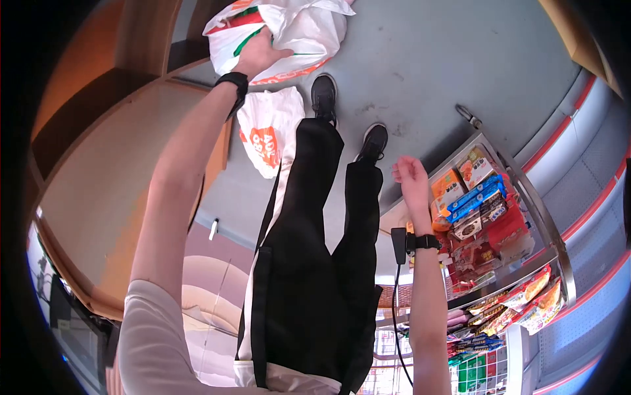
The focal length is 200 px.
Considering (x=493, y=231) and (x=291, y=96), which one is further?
(x=291, y=96)

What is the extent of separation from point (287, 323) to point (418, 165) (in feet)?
1.398

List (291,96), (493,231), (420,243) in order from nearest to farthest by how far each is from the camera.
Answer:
(420,243) → (493,231) → (291,96)

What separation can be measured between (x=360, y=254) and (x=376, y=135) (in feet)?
1.704

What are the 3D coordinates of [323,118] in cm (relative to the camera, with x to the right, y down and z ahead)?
(-2.7, -30.2, 68.0)

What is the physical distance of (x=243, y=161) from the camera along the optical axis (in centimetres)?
109.5

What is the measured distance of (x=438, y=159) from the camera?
895 mm

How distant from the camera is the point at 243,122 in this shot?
2.310 feet

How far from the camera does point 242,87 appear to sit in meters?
0.267

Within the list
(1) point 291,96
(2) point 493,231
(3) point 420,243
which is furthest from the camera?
(1) point 291,96

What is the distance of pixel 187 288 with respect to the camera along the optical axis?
1209mm

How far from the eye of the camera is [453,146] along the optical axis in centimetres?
77.9

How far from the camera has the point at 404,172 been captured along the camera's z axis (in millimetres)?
406

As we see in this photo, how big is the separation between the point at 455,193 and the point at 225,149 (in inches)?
42.26

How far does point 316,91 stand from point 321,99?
0.041 metres

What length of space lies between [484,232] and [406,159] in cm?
52.6

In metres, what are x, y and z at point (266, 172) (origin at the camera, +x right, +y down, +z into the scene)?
(-0.321, -0.153, 0.958)

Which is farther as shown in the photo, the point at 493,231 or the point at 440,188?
the point at 440,188

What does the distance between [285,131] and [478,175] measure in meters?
0.751

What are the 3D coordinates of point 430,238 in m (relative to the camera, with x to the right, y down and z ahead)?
(0.190, 0.068, 0.351)

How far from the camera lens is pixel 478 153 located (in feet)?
1.889

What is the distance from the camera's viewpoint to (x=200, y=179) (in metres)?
0.226
